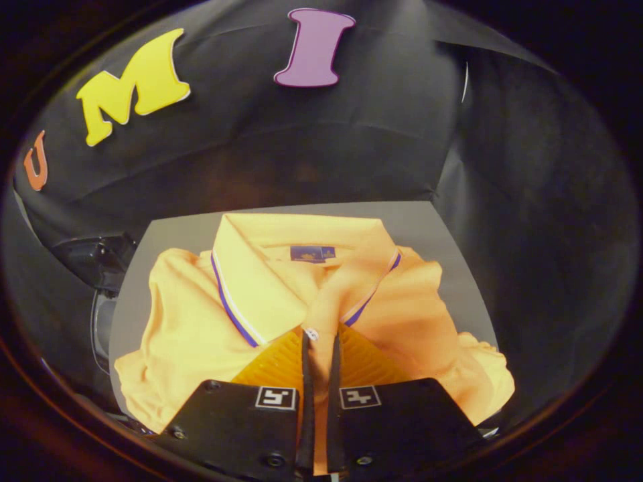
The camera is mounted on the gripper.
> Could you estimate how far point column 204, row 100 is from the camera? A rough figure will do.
About 31 cm
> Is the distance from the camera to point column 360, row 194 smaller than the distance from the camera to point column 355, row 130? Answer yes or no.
No
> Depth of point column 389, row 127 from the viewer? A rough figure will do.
About 44 cm
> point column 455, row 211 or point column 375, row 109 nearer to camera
Point column 375, row 109
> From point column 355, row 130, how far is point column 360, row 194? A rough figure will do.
About 22 cm
